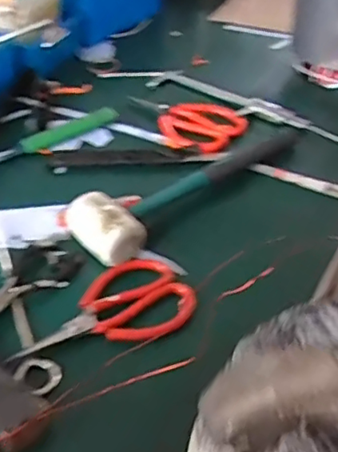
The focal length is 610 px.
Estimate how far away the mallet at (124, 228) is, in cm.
64.0
